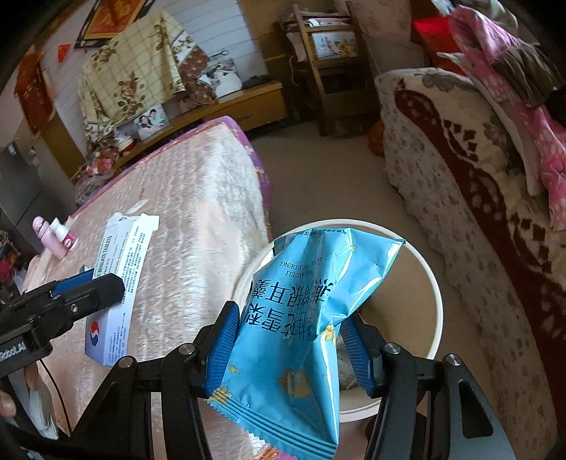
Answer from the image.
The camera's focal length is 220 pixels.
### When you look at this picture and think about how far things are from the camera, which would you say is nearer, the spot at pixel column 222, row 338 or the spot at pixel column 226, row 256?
spot at pixel column 222, row 338

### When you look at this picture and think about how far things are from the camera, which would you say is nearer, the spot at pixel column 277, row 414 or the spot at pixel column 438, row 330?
spot at pixel column 277, row 414

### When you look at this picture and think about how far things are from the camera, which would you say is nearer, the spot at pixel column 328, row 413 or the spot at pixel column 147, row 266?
spot at pixel column 328, row 413

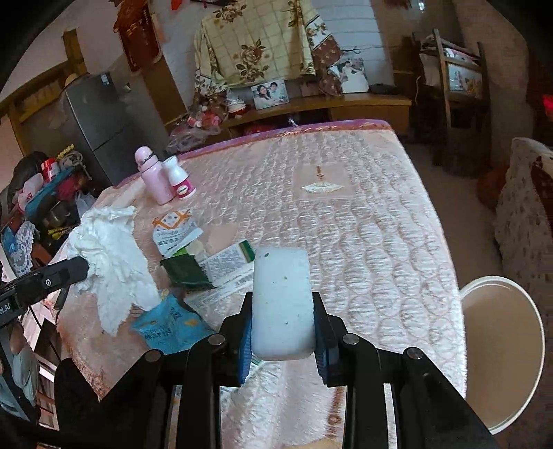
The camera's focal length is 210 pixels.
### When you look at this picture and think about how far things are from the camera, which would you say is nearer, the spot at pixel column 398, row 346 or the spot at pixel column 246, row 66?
spot at pixel column 398, row 346

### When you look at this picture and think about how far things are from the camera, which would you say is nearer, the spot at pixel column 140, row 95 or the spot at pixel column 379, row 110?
spot at pixel column 379, row 110

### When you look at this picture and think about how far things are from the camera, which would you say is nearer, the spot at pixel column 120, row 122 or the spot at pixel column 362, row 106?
spot at pixel column 362, row 106

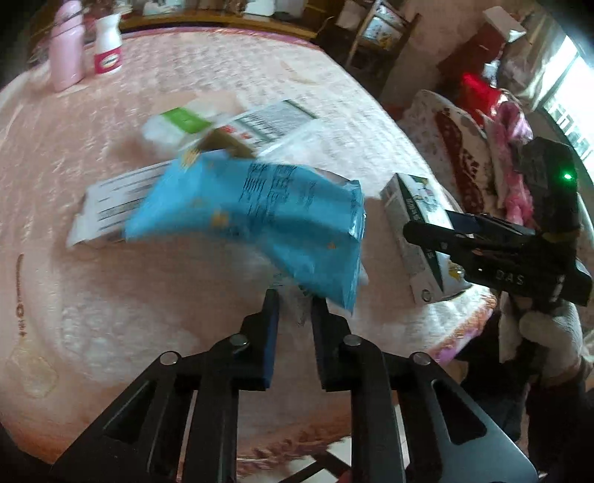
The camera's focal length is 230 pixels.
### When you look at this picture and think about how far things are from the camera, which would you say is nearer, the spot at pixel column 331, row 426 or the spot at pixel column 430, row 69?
spot at pixel column 331, row 426

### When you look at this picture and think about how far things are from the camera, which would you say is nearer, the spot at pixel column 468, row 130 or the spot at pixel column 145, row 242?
spot at pixel column 145, row 242

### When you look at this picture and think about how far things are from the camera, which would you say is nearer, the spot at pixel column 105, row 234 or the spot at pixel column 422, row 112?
spot at pixel column 105, row 234

